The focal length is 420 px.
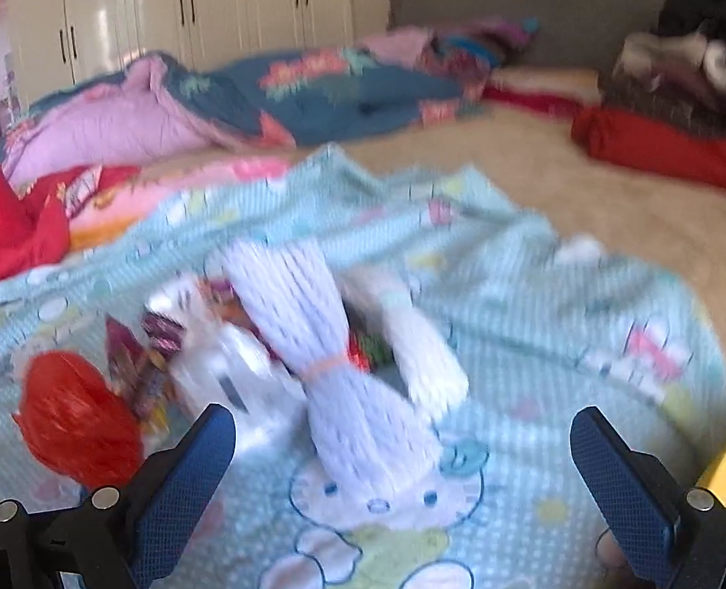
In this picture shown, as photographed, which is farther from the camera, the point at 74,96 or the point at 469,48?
the point at 469,48

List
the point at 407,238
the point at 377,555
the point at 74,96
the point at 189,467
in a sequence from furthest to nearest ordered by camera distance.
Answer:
1. the point at 74,96
2. the point at 407,238
3. the point at 377,555
4. the point at 189,467

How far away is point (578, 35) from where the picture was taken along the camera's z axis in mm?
1114

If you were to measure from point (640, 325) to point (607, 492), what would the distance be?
0.674 feet

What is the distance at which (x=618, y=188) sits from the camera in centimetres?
51.6

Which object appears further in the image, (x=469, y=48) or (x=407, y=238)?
(x=469, y=48)

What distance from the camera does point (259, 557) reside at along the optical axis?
15.7 cm

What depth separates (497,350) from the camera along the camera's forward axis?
263 mm

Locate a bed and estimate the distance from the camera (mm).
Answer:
[643,204], 462 mm

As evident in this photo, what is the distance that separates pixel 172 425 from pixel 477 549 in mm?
190

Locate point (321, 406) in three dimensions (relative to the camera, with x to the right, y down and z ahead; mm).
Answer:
(-19, 51, 183)

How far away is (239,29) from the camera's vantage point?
88.80 inches

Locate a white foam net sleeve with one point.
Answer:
(332, 365)

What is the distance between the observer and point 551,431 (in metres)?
0.197

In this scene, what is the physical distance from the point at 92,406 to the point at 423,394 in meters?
0.152

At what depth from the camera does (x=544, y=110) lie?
102.4 cm

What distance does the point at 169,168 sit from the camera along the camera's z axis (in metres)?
0.907

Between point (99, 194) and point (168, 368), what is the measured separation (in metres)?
0.516

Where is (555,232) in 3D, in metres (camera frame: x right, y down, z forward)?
(0.207, -0.068, 0.410)
